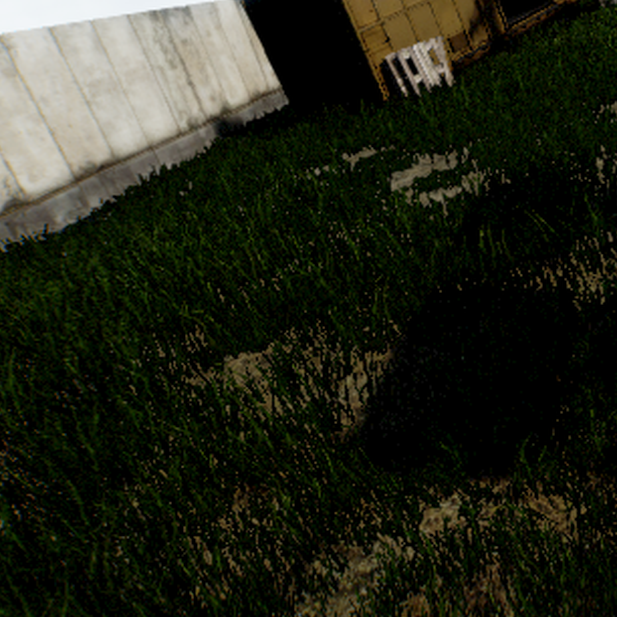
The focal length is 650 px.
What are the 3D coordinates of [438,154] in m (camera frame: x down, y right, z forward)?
(-2.30, 1.94, 9.18)

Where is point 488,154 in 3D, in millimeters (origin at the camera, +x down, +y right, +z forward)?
(-1931, 2250, 7607)

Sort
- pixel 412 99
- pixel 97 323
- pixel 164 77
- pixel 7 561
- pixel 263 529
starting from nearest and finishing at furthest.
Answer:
pixel 263 529, pixel 7 561, pixel 97 323, pixel 412 99, pixel 164 77

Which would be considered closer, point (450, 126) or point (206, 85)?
point (450, 126)

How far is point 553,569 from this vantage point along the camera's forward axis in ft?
7.94

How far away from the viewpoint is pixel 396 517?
9.80 ft

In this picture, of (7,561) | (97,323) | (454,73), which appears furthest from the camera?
(454,73)

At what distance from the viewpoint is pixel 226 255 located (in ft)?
24.4

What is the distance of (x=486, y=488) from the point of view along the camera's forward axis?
9.58 feet

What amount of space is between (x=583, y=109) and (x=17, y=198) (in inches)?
399

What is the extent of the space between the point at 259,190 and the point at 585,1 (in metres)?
19.9

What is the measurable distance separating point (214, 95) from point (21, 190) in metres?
6.89

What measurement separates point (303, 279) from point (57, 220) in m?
9.19

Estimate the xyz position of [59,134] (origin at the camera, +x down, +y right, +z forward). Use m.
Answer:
(-3.55, -4.76, 13.87)

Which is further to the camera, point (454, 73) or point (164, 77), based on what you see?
point (164, 77)

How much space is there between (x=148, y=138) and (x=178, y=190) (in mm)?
3047

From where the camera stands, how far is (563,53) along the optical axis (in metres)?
11.9

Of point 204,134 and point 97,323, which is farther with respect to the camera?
point 204,134

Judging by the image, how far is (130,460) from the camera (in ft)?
13.2

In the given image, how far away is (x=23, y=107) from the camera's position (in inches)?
522

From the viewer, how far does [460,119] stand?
10070 mm

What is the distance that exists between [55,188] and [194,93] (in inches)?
214

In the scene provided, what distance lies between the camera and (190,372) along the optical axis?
212 inches
